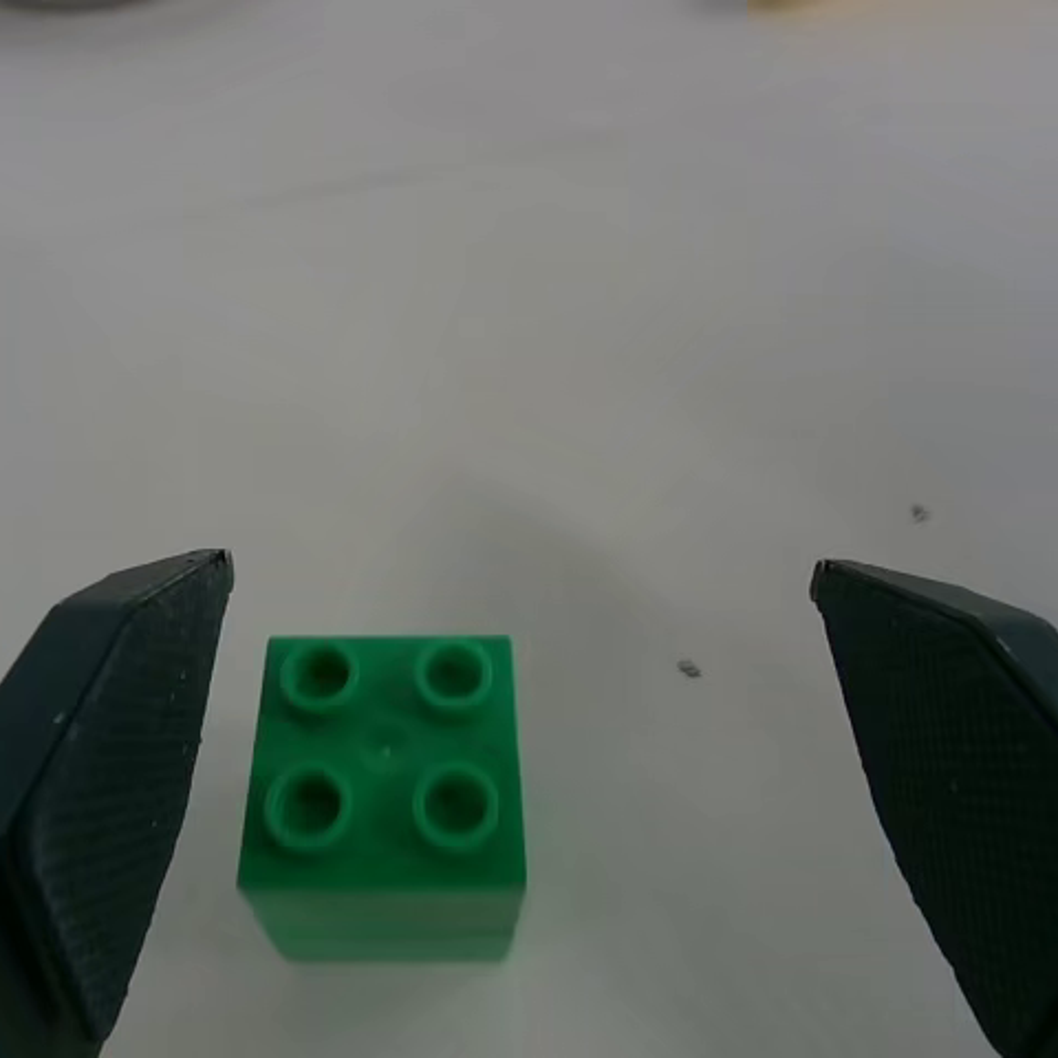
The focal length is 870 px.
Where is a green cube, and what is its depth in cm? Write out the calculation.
Location: (389, 787)
Opposite edges: (247, 797), (521, 797)
Size in the image = 521 − 247 = 274 px
True size ≈ 3.2 cm
Depth = focal length × true size ÷ size in the image = 870 × 3.2 ÷ 274 = 10.2 cm
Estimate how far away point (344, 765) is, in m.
0.104
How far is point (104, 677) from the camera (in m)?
0.067
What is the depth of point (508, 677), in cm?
10.9
